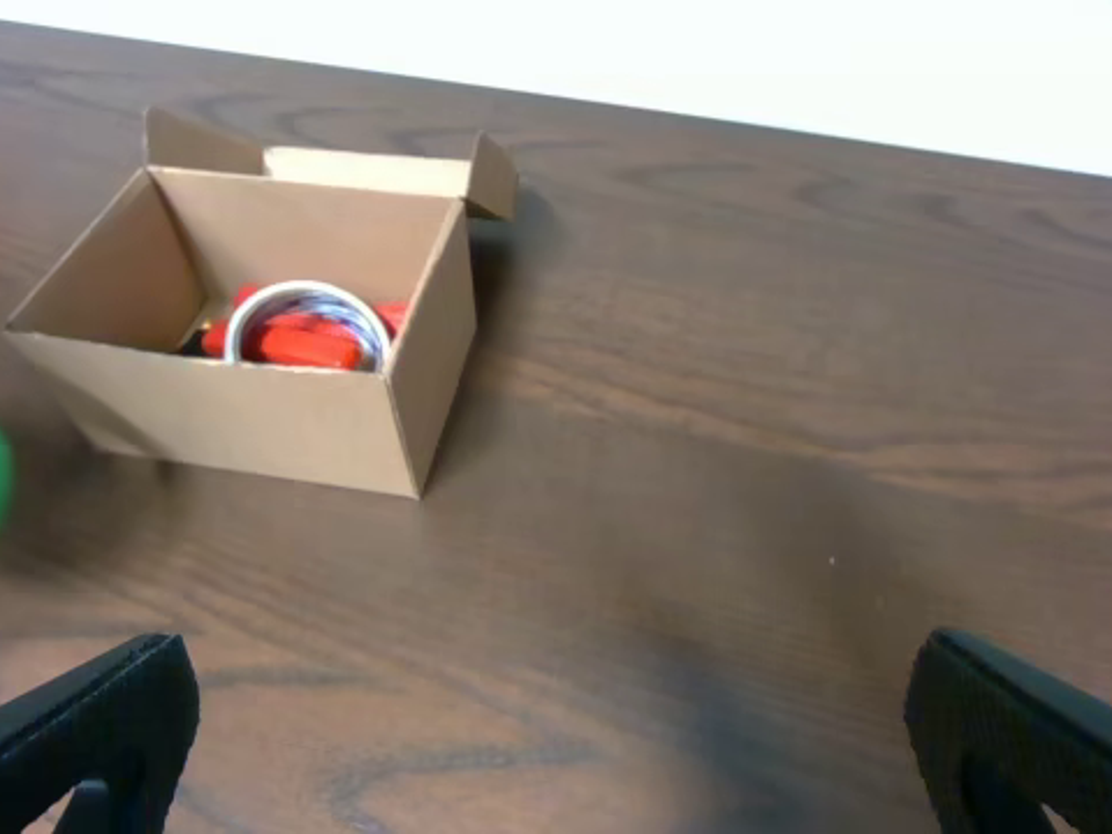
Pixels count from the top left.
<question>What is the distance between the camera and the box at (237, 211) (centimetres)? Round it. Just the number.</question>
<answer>44</answer>
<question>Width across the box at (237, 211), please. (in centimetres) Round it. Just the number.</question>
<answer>22</answer>
